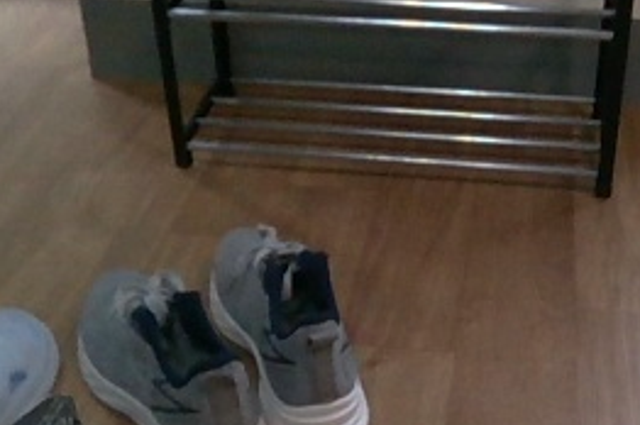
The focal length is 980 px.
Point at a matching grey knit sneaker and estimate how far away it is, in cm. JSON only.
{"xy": [272, 294], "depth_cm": 72.8}
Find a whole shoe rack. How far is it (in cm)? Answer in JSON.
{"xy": [484, 130], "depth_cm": 116.2}
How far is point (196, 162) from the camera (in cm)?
111.7
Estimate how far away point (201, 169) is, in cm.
110.6
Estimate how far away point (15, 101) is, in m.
1.251
